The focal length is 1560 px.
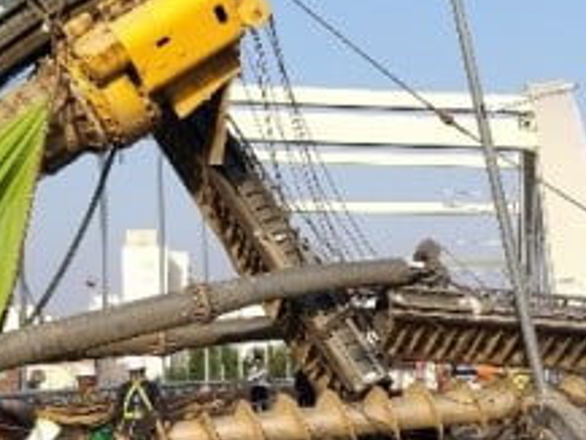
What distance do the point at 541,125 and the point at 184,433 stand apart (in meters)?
32.5

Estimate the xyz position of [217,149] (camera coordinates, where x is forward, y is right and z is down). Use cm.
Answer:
(2618, -126, -117)

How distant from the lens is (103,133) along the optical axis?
25.3m

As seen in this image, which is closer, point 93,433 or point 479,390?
point 93,433

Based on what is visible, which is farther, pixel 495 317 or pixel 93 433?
pixel 495 317

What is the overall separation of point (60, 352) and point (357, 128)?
32.4 m

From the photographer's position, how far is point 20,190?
24818 millimetres

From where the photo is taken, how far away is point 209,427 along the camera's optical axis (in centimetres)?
2312

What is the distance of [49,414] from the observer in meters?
21.1

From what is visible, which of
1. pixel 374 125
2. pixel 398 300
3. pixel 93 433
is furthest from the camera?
pixel 374 125

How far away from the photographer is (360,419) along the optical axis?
79.2 ft

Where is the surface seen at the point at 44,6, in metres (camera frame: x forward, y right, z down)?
(24.43, -3.85, -3.30)

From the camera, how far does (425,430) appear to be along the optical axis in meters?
25.8

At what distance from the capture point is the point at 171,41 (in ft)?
80.8

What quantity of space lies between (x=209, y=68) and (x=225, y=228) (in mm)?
3218

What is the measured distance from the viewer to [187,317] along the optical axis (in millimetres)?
24011

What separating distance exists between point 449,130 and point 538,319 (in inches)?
1097

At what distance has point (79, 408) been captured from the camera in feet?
75.9

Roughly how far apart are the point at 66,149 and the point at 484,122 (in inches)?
339

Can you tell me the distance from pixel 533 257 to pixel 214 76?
2882cm

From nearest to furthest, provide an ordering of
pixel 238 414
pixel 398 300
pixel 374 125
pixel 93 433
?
pixel 93 433, pixel 238 414, pixel 398 300, pixel 374 125

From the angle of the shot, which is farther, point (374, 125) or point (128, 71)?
point (374, 125)

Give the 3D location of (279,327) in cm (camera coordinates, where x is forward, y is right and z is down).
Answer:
(2867, -25, 198)
